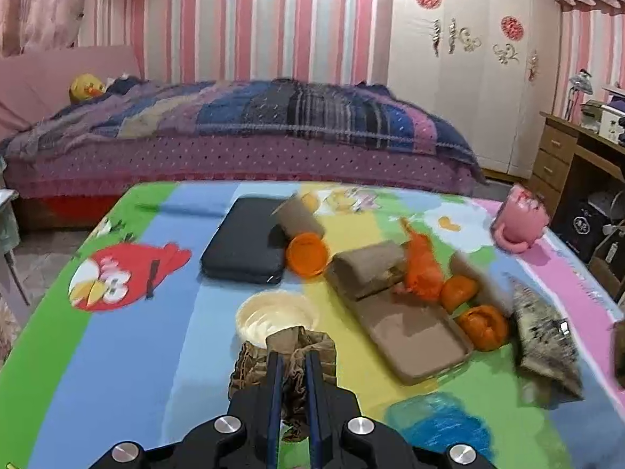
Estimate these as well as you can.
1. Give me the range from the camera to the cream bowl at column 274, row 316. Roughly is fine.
26 cm
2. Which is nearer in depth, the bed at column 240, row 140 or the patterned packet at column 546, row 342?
the patterned packet
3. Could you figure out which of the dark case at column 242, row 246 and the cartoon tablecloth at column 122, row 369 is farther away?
the dark case
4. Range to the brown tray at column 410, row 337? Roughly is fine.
25 cm
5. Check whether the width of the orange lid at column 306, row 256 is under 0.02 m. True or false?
false
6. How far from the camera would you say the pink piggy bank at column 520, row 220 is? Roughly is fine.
36 cm
